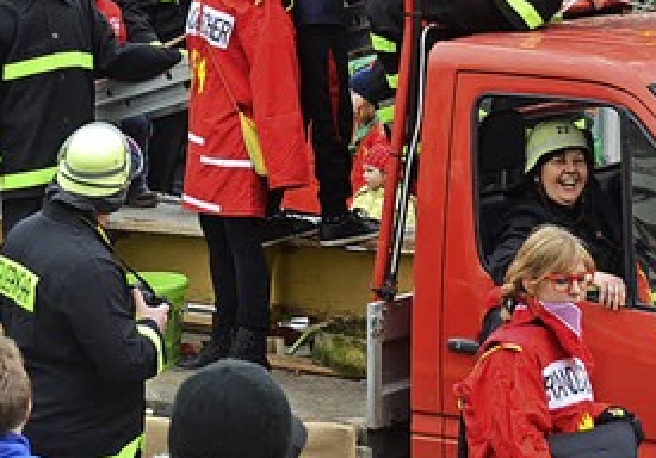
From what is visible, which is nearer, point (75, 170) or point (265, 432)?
point (265, 432)

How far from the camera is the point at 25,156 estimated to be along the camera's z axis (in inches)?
376

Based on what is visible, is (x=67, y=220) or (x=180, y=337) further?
(x=180, y=337)

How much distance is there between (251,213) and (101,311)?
4.96ft

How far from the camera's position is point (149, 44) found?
1024 cm

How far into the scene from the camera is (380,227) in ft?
26.6

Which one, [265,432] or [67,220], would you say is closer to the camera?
[265,432]

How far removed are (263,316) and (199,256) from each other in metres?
0.69

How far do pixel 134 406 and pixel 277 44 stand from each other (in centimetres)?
181

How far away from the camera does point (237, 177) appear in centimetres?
879

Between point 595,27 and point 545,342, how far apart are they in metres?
1.64

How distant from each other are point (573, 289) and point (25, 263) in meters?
1.74

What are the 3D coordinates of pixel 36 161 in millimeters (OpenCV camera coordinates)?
(-1143, -266, 9541)

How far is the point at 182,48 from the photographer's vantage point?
34.5ft

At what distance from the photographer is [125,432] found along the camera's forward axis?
7622 mm

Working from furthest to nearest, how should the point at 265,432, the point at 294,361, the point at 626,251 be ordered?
the point at 294,361
the point at 626,251
the point at 265,432

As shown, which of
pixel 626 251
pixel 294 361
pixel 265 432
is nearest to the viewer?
pixel 265 432

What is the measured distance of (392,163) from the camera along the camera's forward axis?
792 centimetres

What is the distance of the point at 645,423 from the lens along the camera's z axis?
724 cm

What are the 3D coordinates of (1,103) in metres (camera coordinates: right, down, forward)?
(-1.30, -0.50, 9.65)

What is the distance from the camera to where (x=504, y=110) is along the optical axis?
767 centimetres

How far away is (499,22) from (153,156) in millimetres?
3399

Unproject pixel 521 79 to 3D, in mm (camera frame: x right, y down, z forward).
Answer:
(603, -465, 7596)
